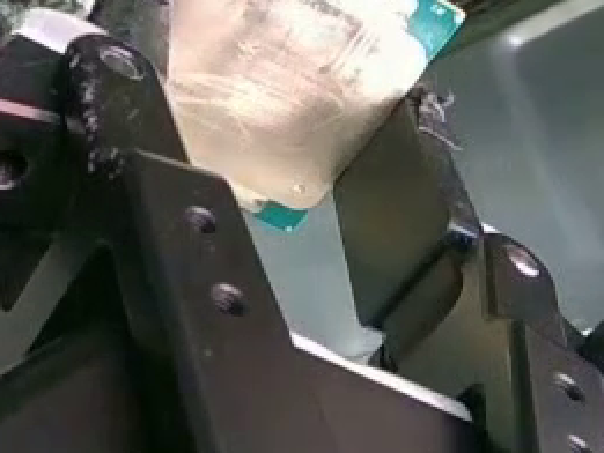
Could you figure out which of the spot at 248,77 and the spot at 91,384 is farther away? spot at 248,77
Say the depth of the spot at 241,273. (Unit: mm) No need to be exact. 84
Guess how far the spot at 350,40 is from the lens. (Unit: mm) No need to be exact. 142
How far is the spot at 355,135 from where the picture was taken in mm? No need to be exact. 153
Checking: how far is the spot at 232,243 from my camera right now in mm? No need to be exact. 87
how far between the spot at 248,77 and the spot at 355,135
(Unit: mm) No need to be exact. 21
